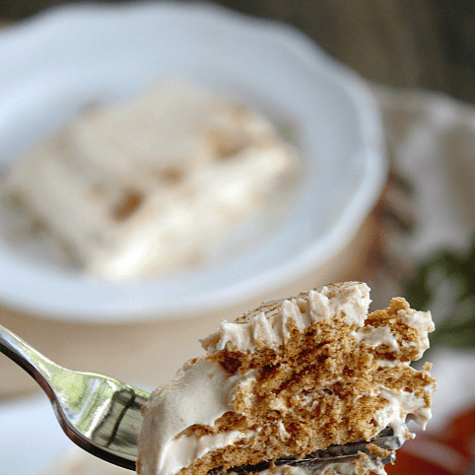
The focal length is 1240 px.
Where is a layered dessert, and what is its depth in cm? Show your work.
Location: (292, 394)
Opposite edges: (138, 456), (428, 344)
Apparent size = sqrt((428 - 138)^2 + (456 - 344)^2) = 311 px
True size: about 6.1 cm
Depth = focal length * true size / apparent size = 1240 * 6.1 / 311 = 24.3 cm
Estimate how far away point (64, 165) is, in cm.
43.7
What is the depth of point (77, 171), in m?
0.435
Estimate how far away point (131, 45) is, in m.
0.496
